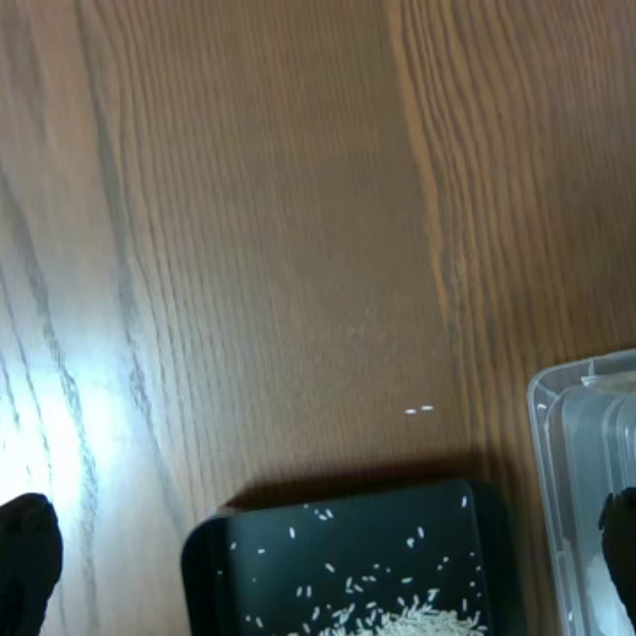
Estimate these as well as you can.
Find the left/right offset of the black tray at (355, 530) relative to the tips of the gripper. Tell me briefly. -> Close to 19 mm right.
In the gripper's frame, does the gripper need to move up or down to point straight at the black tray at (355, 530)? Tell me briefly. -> Shift down.
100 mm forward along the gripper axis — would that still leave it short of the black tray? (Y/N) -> Y.
